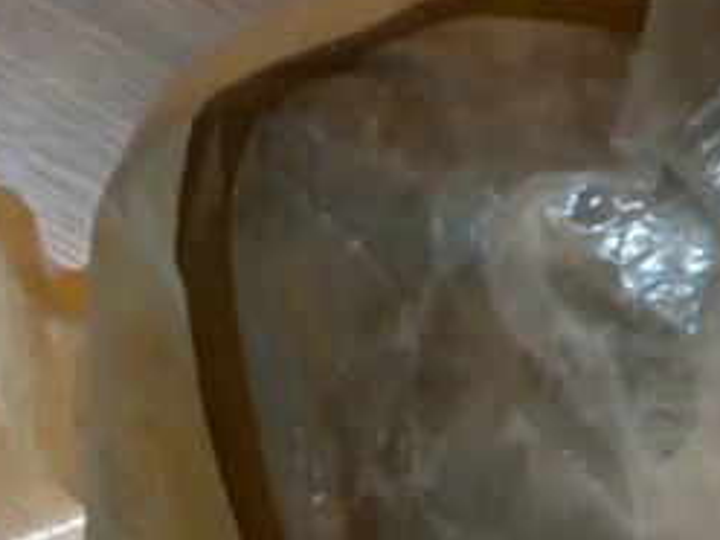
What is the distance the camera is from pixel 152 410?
76mm

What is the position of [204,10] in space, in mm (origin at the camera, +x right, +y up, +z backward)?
(-40, 67, -238)

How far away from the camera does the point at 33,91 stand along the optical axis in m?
0.249

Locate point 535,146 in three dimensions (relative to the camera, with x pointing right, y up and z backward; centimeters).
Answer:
(1.3, 0.9, -7.0)

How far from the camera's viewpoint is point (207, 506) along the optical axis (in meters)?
0.074

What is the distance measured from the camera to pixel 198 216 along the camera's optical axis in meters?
0.074

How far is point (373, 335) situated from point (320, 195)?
1.1 centimetres

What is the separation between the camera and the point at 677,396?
0.075 meters

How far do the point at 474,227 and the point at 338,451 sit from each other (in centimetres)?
2.0

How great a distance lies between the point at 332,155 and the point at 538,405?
25 mm

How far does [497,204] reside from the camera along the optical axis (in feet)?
0.227

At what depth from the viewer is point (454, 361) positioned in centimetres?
7.1

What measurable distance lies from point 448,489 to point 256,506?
0.015 metres

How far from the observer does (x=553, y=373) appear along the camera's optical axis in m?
0.072

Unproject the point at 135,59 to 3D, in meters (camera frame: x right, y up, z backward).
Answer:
(-0.059, 0.055, -0.244)

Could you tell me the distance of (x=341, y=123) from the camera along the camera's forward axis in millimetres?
72

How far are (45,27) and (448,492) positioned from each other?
205 mm
